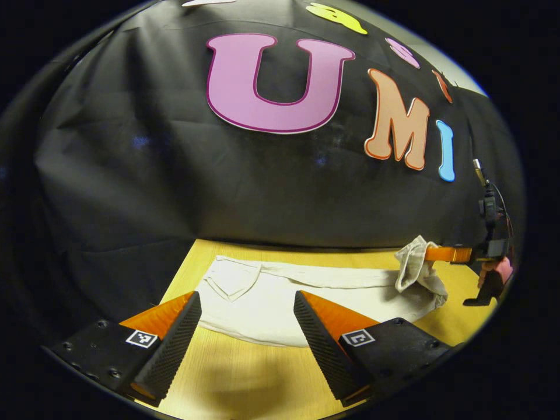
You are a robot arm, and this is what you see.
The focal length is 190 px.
[request] Nearer to camera: the spot at <206, 107>, or the spot at <375, 261>?
[reply] The spot at <206, 107>.
[request] Between the spot at <272, 227> and the spot at <269, 143>, which is further from where the shot was taken?
[reply] The spot at <272, 227>.
[request] Any idea how far the spot at <206, 107> is from the spot at <272, 227>?
[reply] Approximately 351 millimeters.
[request] What is the depth value of the spot at <109, 150>?
[reply] Approximately 260 millimeters.
[request] Can you estimate how far the spot at <262, 183> is from the spot at <109, 150>?
[reply] Approximately 367 millimeters.
